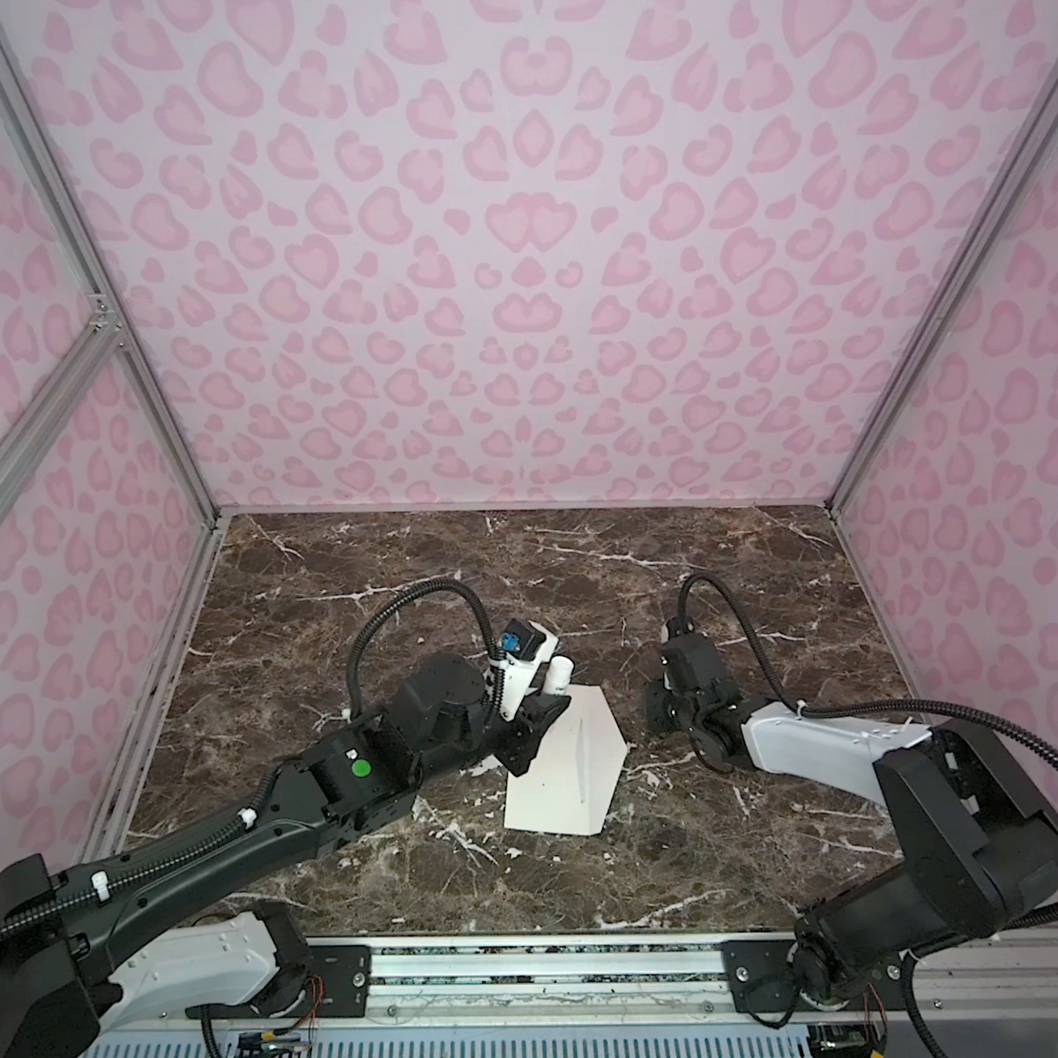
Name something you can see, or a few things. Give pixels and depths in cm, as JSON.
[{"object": "white glue stick", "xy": [561, 672], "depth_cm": 69.0}, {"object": "cream white envelope", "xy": [569, 783], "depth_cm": 89.5}, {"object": "metal base rail", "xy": [646, 978], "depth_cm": 76.0}]
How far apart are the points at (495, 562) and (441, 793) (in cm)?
41.7
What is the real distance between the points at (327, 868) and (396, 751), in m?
0.377
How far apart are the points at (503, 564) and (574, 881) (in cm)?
51.7
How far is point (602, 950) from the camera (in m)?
0.781
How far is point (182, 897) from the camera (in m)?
0.448
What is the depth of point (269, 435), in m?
1.142
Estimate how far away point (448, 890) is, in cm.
81.6
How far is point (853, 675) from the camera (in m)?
1.003
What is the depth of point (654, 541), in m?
1.181
